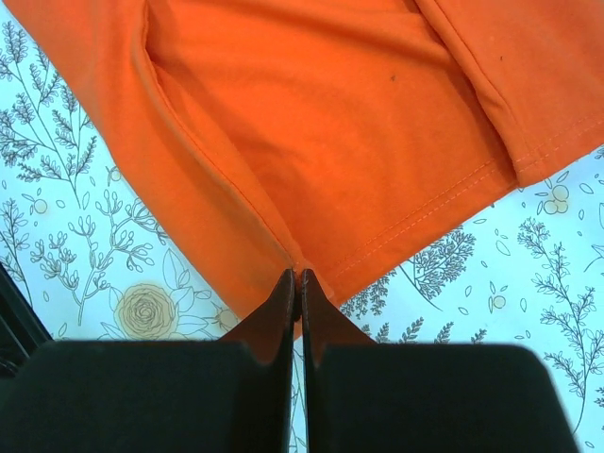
| depth order point (87, 134) vs point (175, 438) - farther | point (87, 134) |
| sensor-to-point (572, 116) distance | 19.4 cm |
| point (194, 240) distance to camera | 19.3 cm |
